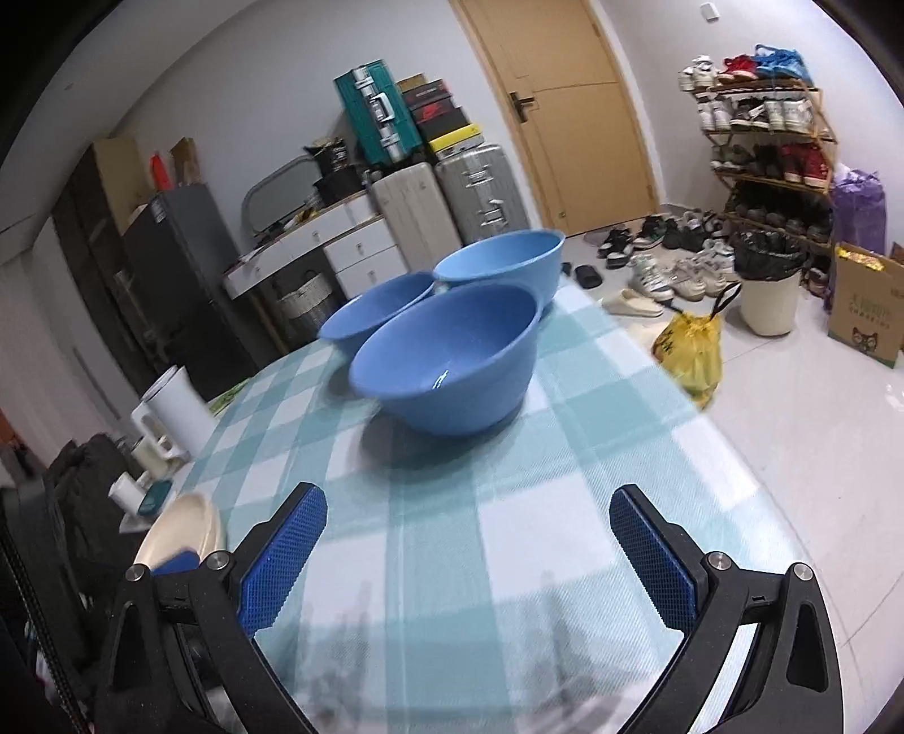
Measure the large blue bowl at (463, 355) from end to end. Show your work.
True size ≈ 12.1 cm
Opposite edges: (381, 401), (538, 323)
Size in the image = √((538 − 381)² + (401 − 323)²) = 175 px
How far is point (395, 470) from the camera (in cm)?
29.7
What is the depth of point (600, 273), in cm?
150.2
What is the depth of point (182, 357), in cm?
170.9
